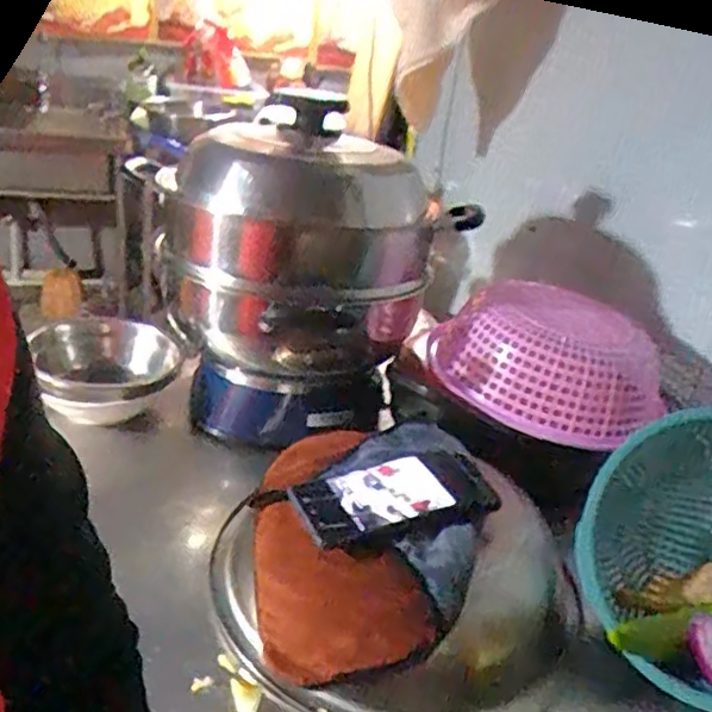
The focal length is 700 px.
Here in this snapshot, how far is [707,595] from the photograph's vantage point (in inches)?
26.93

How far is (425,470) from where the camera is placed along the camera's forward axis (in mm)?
675

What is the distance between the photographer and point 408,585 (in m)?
0.57

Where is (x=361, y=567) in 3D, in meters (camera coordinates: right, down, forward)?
(0.004, 0.176, 0.582)

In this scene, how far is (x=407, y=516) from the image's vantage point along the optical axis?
61.2cm

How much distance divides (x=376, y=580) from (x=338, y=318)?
315mm

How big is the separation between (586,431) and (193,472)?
1.666ft

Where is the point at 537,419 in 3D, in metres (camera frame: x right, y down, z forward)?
(0.209, 0.073, 0.804)

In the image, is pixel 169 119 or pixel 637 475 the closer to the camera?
pixel 637 475

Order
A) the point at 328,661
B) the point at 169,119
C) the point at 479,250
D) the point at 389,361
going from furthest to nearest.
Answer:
the point at 169,119 > the point at 479,250 > the point at 389,361 > the point at 328,661

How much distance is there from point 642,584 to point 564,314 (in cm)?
31.3

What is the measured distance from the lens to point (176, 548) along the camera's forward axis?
94.5cm

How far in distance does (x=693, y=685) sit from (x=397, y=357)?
48.9cm

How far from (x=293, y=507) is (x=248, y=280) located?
303mm

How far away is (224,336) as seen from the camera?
0.85m

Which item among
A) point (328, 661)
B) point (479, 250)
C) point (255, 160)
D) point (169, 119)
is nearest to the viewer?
point (328, 661)

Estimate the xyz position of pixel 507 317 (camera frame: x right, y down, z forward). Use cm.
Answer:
(18.4, -4.7, 84.8)

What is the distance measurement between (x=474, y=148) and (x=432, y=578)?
1.31m

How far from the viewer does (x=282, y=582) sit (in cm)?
60.8

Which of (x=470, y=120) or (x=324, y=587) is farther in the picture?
(x=470, y=120)

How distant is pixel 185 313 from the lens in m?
0.87

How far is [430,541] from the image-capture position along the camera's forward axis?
1.973ft

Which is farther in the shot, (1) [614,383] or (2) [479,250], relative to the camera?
(2) [479,250]
